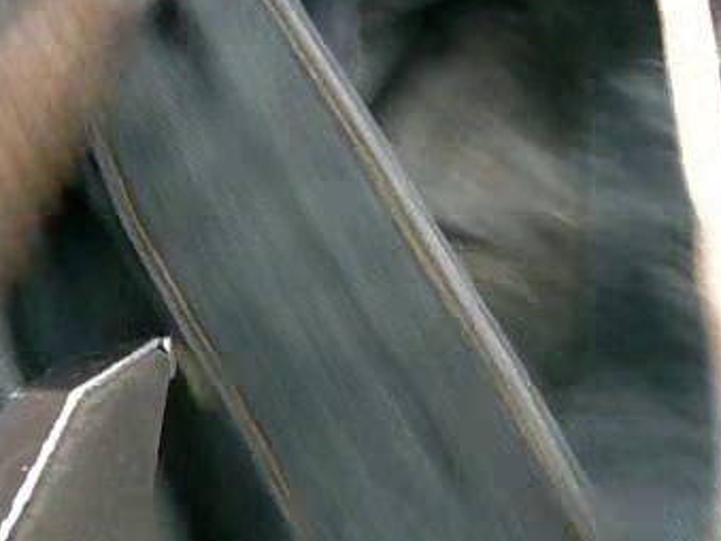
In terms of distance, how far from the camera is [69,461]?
72 millimetres

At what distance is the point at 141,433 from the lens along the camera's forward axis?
0.304 ft

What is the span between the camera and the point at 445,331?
12.3cm

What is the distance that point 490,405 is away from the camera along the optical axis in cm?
11.8

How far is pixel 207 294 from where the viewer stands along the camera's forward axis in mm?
147

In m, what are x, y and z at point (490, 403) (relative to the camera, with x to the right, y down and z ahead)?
(0.018, 0.019, 0.118)

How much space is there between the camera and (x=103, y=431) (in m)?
0.080

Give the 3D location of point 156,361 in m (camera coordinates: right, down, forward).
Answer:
(-0.024, 0.011, 0.100)

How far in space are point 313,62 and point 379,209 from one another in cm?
2.8

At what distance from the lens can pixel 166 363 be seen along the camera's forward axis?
0.339 ft

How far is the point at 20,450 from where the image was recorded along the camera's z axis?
2.79 inches

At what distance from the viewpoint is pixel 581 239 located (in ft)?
0.721

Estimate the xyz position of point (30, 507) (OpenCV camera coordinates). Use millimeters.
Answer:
(-26, 19, 66)
